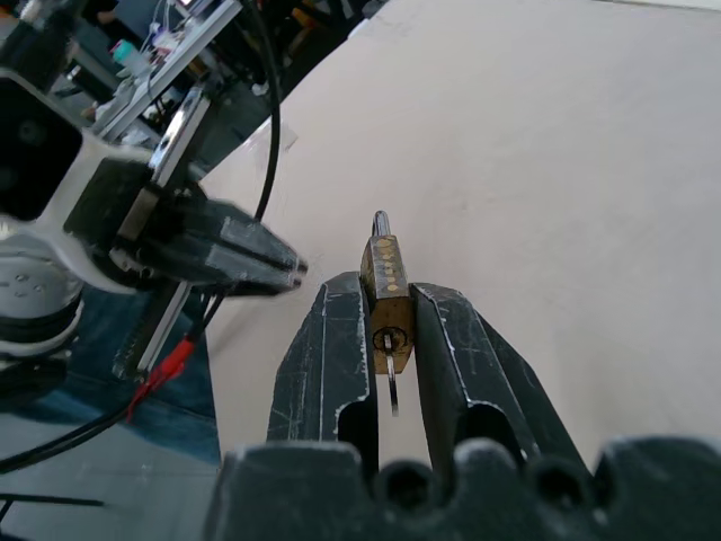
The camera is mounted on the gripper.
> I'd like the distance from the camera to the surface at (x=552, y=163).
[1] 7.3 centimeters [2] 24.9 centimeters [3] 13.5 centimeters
[2] 24.9 centimeters
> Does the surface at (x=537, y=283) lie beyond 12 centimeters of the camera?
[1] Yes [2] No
[1] Yes
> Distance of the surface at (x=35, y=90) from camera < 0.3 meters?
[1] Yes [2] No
[1] Yes
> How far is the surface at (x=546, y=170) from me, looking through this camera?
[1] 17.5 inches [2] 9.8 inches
[2] 9.8 inches
